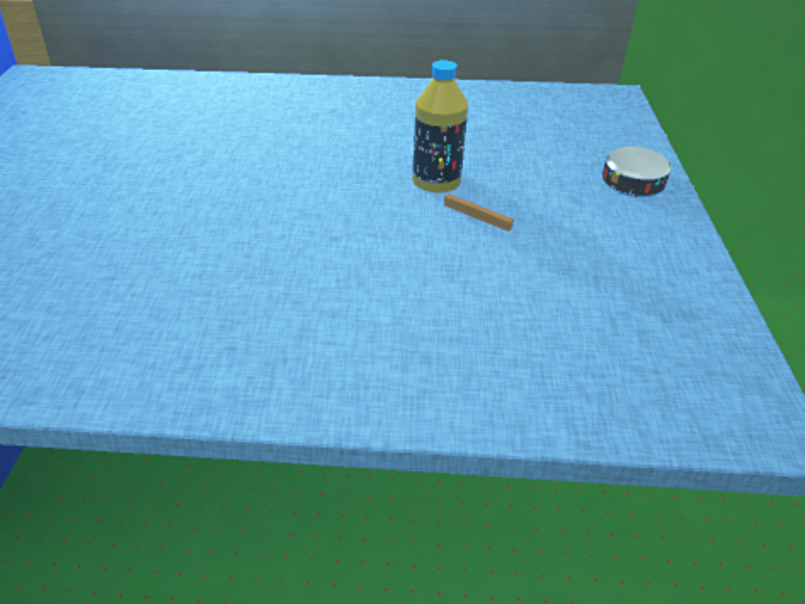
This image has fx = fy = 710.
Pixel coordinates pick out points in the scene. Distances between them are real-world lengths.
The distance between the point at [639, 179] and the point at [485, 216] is 21.5 centimetres.
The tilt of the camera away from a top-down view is 49 deg.
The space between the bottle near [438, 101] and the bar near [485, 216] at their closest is 2.5 centimetres.
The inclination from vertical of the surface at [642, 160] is 90 deg.
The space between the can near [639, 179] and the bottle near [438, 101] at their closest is 19.5 centimetres.
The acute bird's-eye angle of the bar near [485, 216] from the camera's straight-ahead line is 55 deg.
